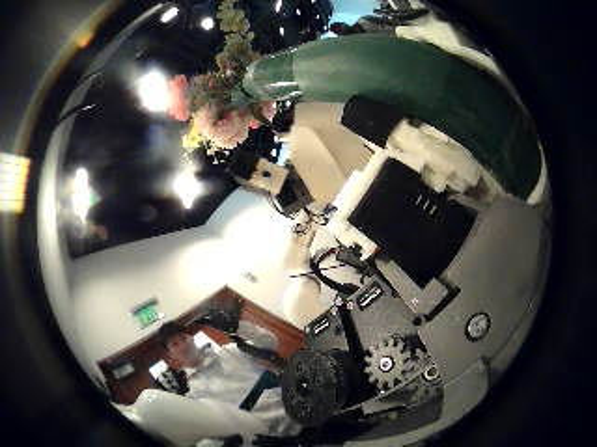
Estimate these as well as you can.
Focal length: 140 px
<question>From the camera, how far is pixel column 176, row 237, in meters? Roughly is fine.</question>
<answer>1.89</answer>
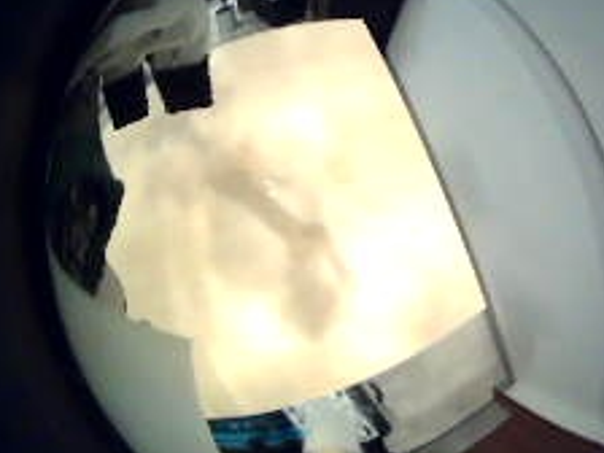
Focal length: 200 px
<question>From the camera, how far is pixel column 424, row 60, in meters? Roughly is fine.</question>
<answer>0.70</answer>
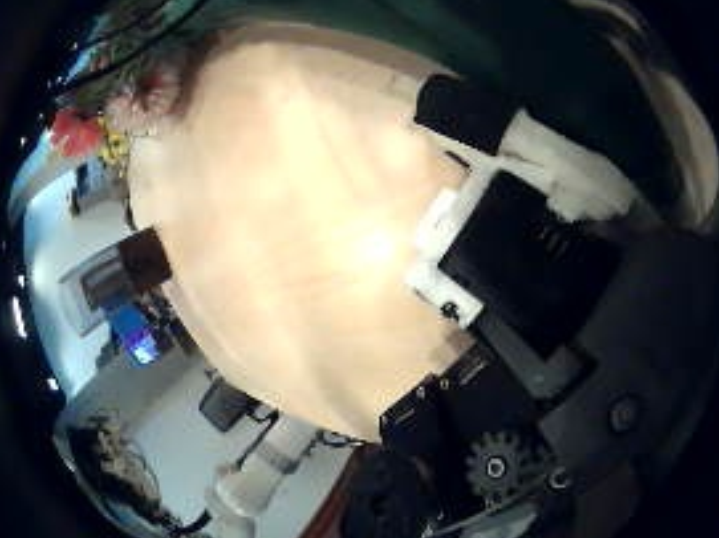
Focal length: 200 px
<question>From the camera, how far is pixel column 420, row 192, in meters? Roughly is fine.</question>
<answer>0.06</answer>
